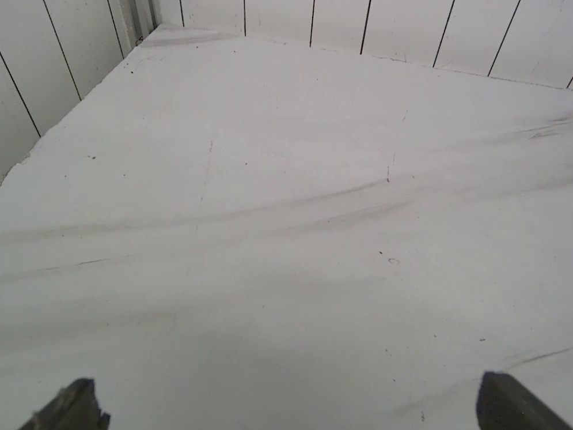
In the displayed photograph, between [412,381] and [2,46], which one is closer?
[412,381]

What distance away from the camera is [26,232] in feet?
0.758

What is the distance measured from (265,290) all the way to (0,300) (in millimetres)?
138

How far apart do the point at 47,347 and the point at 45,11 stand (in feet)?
0.881

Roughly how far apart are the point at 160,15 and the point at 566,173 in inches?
16.60

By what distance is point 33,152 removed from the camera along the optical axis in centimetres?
27.5

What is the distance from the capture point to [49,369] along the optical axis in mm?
185

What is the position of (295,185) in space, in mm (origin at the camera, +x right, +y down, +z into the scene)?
(6, -20, 266)

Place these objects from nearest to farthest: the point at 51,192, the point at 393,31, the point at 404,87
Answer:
1. the point at 51,192
2. the point at 404,87
3. the point at 393,31

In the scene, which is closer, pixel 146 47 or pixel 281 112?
pixel 281 112

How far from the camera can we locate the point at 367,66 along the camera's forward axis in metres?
0.371

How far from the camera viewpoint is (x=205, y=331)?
0.659 ft

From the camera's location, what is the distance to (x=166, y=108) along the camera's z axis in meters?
0.313

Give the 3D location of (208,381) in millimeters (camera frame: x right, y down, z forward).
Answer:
(-36, 71, 187)

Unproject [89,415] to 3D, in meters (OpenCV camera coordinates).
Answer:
(-0.045, 0.042, 0.093)

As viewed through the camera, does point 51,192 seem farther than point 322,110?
No

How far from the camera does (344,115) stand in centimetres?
31.8

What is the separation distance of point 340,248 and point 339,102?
0.145 m

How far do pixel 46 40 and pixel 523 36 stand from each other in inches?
17.33

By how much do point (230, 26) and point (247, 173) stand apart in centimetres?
22.9

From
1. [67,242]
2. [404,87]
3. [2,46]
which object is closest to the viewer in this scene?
[67,242]

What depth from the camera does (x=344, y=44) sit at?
405 mm

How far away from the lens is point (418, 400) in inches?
7.48
